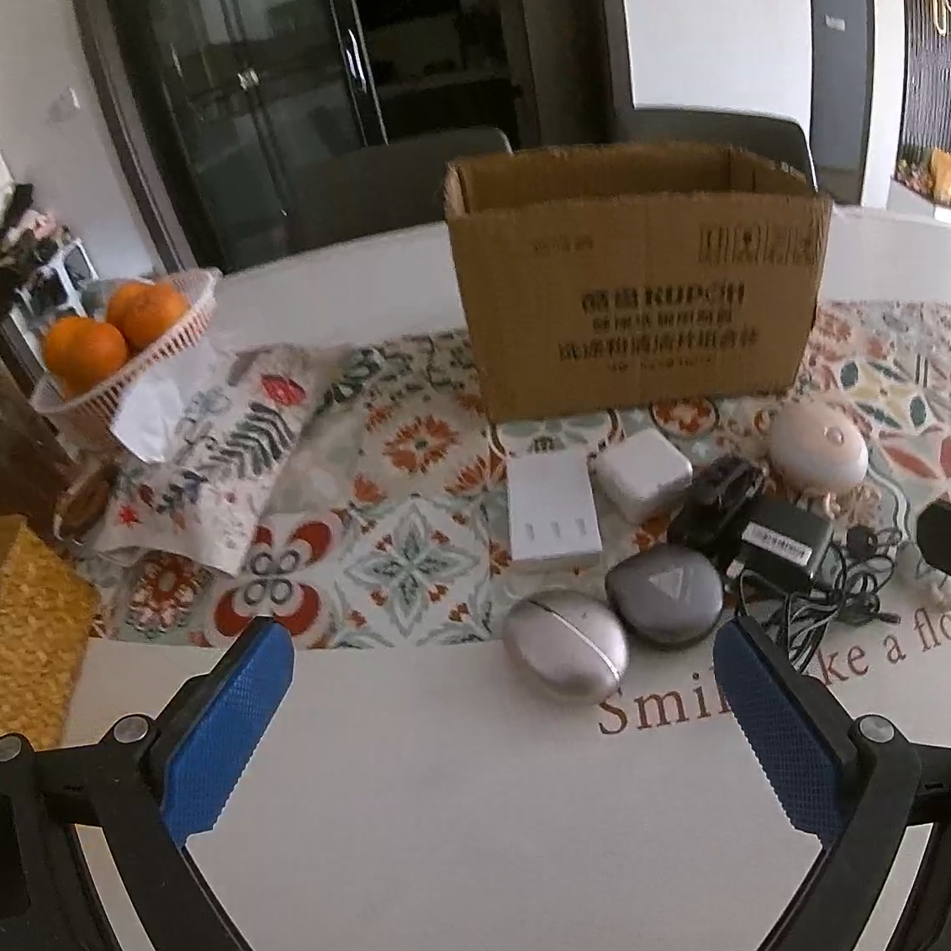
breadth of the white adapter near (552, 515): 1.9 in
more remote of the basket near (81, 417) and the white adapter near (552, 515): the basket
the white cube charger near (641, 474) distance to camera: 10.8 in
